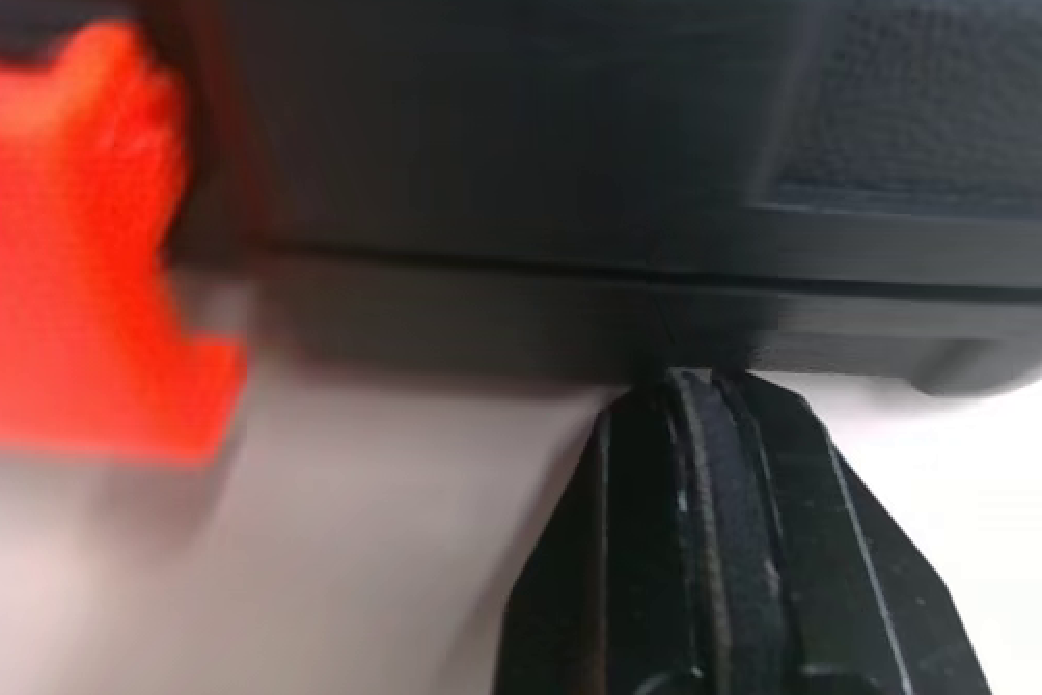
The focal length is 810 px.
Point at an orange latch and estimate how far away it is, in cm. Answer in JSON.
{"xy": [94, 370], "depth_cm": 5.8}
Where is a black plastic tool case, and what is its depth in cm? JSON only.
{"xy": [573, 94], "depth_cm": 5.2}
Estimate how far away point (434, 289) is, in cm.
6.8
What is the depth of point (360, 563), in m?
0.082
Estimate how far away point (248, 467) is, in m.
0.085
